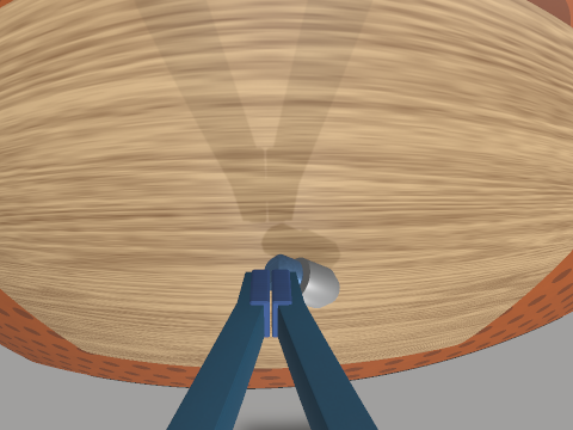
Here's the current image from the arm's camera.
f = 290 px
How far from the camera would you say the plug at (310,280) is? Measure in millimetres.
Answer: Approx. 129 mm.
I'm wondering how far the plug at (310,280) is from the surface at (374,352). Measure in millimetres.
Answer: Approx. 231 mm.
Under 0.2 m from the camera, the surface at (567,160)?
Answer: Yes.
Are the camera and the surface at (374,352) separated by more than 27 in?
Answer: No.
